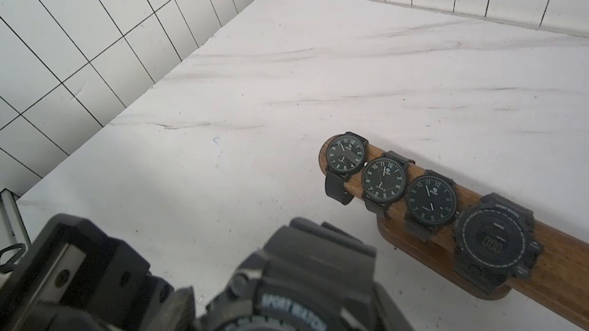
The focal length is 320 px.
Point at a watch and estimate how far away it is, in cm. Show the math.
Pixel: (496, 252)
Edge pixels: (473, 283), (516, 204)
Span in the image = sqrt((516 - 473)^2 + (283 - 204)^2) = 90 px
True span ≈ 6.4 cm
Depth = focal length * true span / span in the image = 320 * 6.4 / 90 = 22.8 cm
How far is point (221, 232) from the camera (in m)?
0.41
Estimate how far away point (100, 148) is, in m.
0.59
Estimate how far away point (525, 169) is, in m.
0.35
